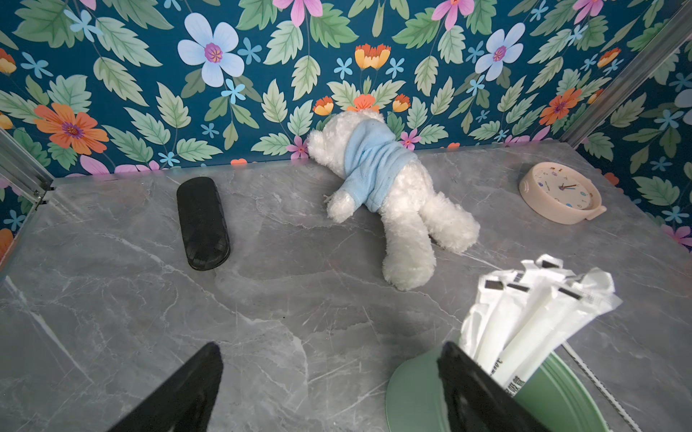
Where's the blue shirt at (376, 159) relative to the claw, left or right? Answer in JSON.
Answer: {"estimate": "right"}
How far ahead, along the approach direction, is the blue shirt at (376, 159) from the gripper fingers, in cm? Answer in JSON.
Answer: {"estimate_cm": 30.2}
